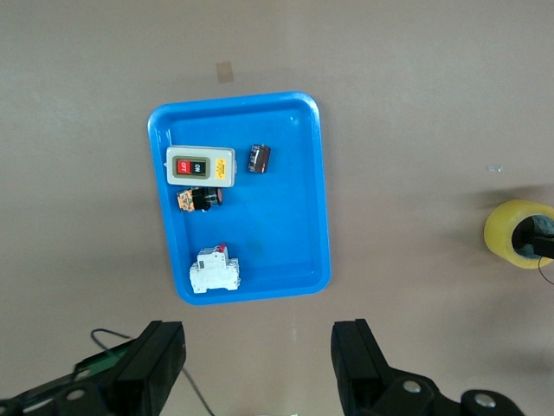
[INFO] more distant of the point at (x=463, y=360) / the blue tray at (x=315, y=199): The point at (x=463, y=360).
